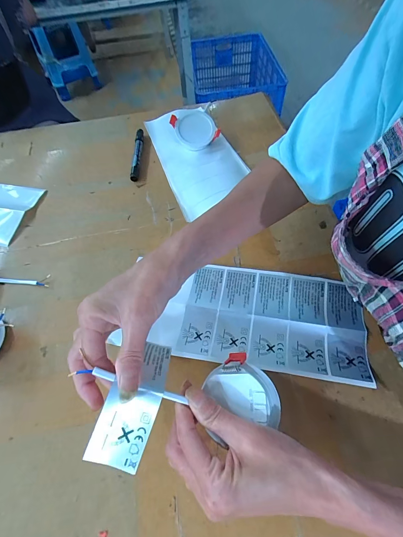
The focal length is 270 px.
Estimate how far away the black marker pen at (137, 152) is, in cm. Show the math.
Opposite edges: (140, 128), (134, 182)
Physical size parallel to the image plane ≈ 10.1 cm
Size in pixels = √((140 - 134)² + (182 - 128)²) = 54 px
Depth = focal length × physical size / size in pixels = 270 × 10.1 / 54 = 50.5 cm
